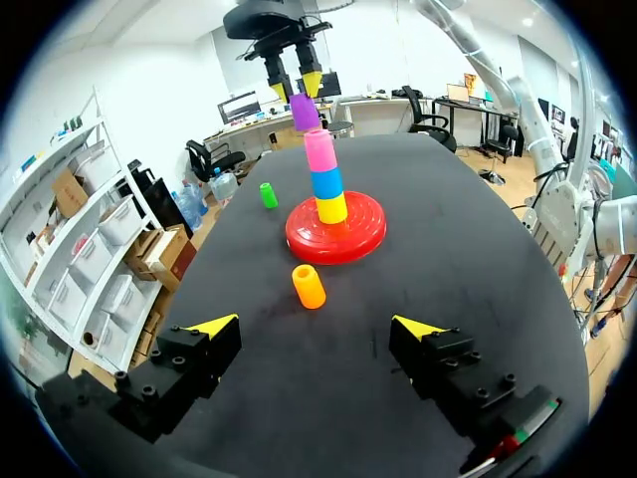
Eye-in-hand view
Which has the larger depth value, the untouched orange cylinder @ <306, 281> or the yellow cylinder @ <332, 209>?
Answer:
The yellow cylinder
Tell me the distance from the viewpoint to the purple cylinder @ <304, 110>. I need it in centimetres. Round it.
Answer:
24 centimetres
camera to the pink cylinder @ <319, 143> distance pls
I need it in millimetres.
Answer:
260 millimetres
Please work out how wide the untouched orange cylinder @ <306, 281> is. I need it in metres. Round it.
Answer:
0.03 metres
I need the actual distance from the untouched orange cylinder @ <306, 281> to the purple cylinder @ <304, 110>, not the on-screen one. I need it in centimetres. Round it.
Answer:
22 centimetres
